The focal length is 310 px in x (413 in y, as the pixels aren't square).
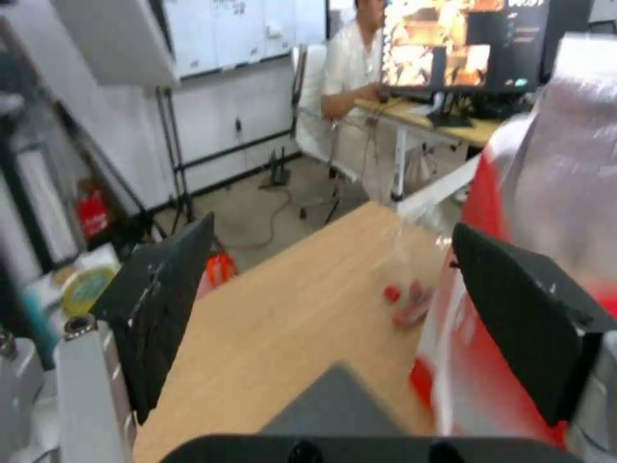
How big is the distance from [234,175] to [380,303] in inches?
107.05

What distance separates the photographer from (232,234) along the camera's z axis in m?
2.43

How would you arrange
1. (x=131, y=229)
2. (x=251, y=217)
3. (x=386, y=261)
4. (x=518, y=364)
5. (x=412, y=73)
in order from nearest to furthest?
(x=518, y=364)
(x=386, y=261)
(x=412, y=73)
(x=131, y=229)
(x=251, y=217)

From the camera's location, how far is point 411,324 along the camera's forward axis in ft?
1.77

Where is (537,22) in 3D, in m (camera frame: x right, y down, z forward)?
(0.886, -0.614, 1.191)

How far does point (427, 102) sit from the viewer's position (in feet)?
4.93

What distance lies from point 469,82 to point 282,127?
234.0cm

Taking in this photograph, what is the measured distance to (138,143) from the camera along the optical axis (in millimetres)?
2543

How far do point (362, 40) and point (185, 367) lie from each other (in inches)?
72.46

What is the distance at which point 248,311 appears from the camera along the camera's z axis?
1.918ft

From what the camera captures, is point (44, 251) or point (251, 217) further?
point (251, 217)

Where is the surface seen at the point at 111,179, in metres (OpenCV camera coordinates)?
(-1.553, -0.320, 2.435)

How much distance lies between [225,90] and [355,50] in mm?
1450

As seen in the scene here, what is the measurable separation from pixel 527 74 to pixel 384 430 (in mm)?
1308

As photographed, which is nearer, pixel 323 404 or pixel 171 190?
pixel 323 404

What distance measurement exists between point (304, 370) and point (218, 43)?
2.51 m

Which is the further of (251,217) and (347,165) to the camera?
(251,217)

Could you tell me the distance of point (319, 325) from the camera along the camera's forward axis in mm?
552

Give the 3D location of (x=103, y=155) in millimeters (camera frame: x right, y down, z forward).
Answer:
(-1467, -418, 2210)

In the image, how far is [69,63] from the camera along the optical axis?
2140mm

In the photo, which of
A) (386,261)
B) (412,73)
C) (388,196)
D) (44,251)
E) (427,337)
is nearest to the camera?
(427,337)

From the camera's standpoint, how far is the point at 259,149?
126.43 inches

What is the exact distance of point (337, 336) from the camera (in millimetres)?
531
